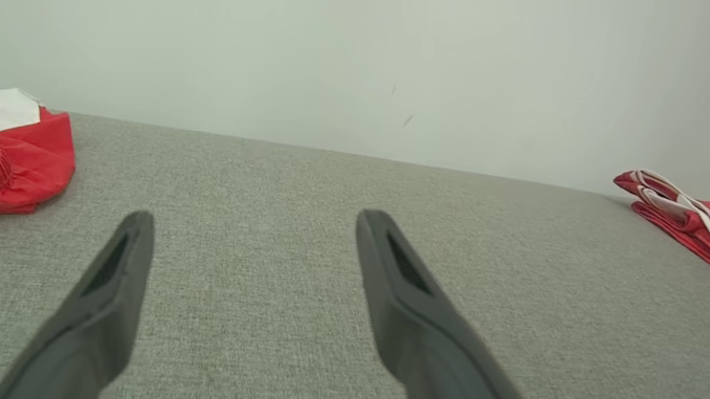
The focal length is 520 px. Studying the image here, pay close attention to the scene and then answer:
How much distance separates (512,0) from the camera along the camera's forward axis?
0.63 meters

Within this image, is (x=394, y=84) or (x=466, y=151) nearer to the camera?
(x=394, y=84)

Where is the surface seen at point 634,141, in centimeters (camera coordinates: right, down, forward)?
(36.9, -8.0, 77.3)

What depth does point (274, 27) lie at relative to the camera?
568mm

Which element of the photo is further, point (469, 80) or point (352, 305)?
point (469, 80)

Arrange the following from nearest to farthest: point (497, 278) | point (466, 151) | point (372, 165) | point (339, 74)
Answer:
point (497, 278), point (372, 165), point (339, 74), point (466, 151)

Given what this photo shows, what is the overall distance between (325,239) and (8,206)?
7.18 inches

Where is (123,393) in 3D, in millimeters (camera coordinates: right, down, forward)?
(-90, 77, 191)

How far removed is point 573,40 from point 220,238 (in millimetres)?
556

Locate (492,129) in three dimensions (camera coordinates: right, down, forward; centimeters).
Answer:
(17.2, -9.2, 70.7)

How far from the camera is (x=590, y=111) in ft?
2.40

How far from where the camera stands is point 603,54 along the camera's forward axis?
0.70 m

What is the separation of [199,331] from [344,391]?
6.8 centimetres

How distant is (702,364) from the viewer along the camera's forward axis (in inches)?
13.18

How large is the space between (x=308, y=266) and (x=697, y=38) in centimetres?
66.7

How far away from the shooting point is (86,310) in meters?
0.07

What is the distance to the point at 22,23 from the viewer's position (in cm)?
48.9

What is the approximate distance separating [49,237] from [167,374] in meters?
0.11

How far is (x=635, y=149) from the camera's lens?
0.78 m

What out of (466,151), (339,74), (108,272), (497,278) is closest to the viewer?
(108,272)

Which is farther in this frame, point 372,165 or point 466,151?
point 466,151

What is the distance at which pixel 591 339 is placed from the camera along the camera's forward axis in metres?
0.32

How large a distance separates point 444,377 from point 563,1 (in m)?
0.67
